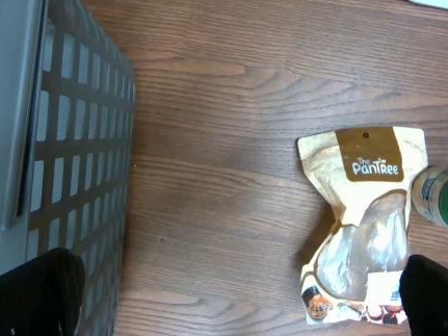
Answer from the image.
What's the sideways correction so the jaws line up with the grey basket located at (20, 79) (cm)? Left 8.3cm
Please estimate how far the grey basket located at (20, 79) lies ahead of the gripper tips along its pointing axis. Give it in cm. 5.5cm
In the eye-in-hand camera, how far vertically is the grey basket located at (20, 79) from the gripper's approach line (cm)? Up 4.0cm
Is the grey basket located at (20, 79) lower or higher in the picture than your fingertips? Higher
